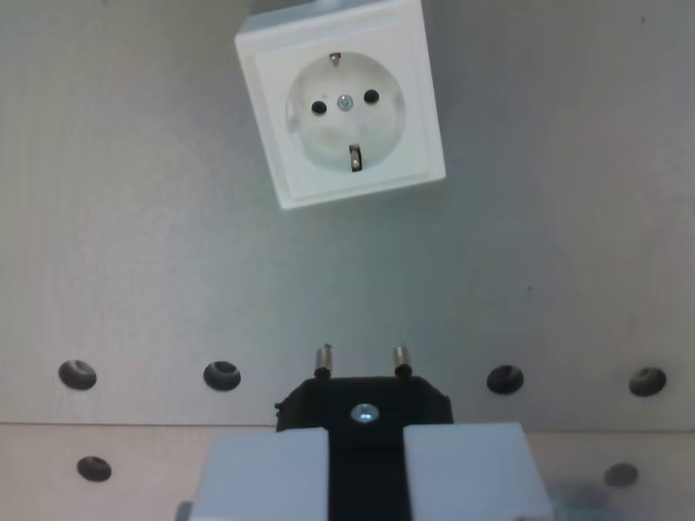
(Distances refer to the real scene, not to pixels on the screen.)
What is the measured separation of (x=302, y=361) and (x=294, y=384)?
1.4cm

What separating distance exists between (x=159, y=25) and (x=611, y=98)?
0.600ft

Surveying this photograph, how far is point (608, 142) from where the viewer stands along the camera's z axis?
28.0cm

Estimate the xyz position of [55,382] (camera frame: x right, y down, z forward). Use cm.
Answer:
(-14.5, 5.4, 33.0)

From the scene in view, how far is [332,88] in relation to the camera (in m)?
0.232

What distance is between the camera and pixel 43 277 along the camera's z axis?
11.96 inches

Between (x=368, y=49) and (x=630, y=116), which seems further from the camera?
(x=630, y=116)

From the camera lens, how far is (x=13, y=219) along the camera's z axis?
11.48 inches

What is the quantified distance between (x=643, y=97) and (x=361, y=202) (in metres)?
0.123

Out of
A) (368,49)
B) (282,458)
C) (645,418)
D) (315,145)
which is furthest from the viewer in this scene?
(645,418)

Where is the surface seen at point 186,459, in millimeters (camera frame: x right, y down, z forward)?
(-87, 99, 353)

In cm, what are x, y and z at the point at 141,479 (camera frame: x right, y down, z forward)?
(-11.2, 11.1, 35.9)

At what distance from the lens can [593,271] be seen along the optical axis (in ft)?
1.007

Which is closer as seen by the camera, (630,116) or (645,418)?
(630,116)

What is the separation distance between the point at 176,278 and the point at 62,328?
6.2 cm

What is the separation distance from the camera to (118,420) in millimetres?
341

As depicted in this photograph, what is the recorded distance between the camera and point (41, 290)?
0.307 meters

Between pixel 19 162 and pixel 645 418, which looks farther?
pixel 645 418

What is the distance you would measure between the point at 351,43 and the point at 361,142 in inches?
1.57

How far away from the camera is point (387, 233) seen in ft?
0.972

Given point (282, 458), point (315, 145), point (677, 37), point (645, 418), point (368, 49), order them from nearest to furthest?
point (282, 458) → point (368, 49) → point (315, 145) → point (677, 37) → point (645, 418)

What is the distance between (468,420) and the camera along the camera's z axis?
0.343 m

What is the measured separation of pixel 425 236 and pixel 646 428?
6.47 inches
